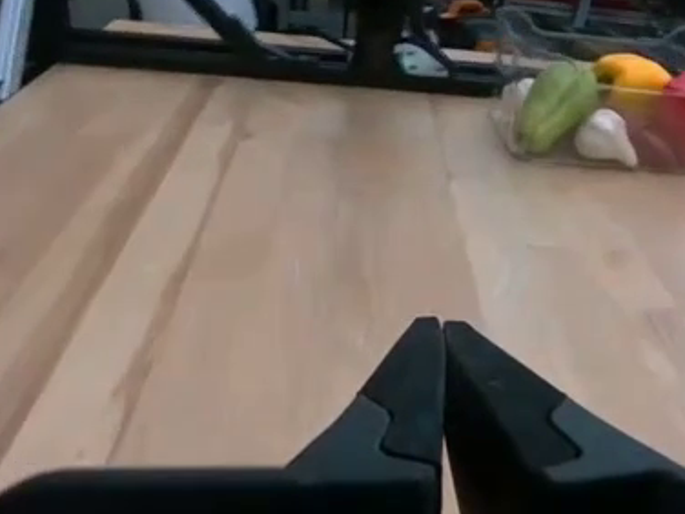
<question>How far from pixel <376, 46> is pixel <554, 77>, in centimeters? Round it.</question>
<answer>The segment joining pixel <554, 77> and pixel <376, 46> has a length of 22 cm.</answer>
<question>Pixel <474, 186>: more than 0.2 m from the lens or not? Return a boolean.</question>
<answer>True</answer>
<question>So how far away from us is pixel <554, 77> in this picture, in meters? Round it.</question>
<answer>Relative to the camera, pixel <554, 77> sits at a depth of 0.54 m.</answer>
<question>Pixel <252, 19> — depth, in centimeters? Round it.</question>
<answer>The camera sees pixel <252, 19> at a depth of 233 cm.</answer>
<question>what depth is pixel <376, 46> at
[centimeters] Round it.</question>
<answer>In camera coordinates, pixel <376, 46> has a depth of 66 cm.</answer>
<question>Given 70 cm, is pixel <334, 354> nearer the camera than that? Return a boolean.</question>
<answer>True</answer>
